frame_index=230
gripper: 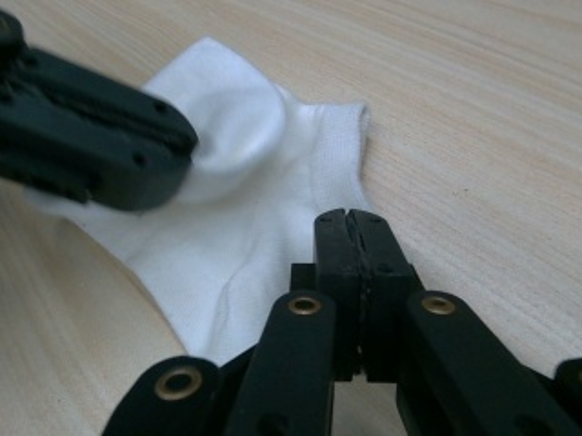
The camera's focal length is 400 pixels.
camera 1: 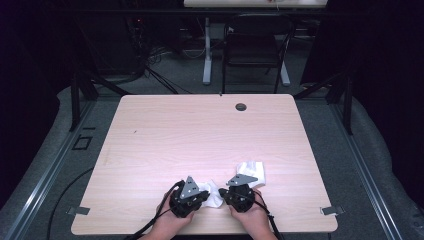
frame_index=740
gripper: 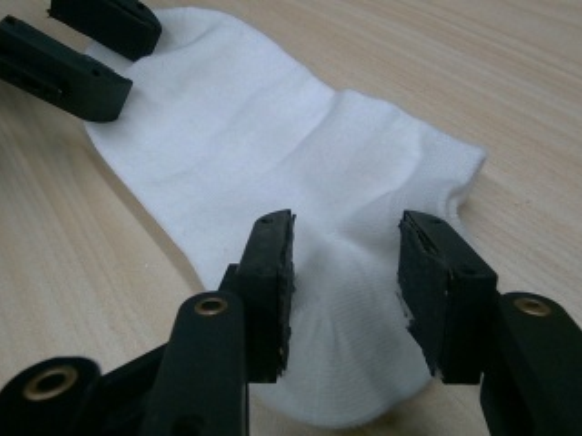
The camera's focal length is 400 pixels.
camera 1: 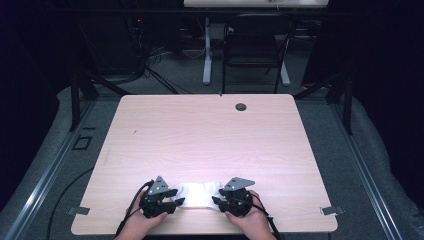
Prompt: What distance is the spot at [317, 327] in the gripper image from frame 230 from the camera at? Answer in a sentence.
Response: It's about 63mm away.

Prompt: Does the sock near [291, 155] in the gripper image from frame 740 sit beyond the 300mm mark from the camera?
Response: No

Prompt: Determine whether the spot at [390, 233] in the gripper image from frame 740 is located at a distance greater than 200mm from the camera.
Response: No

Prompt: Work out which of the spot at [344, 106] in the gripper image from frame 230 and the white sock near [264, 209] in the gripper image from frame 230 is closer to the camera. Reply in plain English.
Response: The white sock near [264, 209] in the gripper image from frame 230.

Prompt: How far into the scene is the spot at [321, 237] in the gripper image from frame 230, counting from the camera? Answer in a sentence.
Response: The camera is 84mm from the spot at [321, 237] in the gripper image from frame 230.

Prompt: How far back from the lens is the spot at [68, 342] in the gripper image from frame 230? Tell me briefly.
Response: Around 120mm.

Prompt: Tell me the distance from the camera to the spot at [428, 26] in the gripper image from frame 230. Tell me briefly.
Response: Looks like 159mm.

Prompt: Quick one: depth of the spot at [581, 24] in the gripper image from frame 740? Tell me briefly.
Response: Maybe 155mm.

